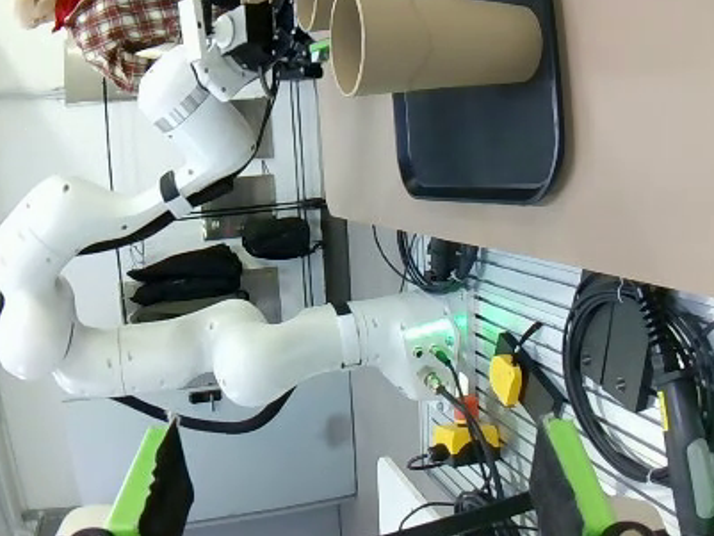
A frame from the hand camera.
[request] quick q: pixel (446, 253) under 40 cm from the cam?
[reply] no
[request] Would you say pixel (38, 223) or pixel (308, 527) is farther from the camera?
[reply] pixel (308, 527)
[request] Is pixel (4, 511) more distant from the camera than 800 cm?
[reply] no
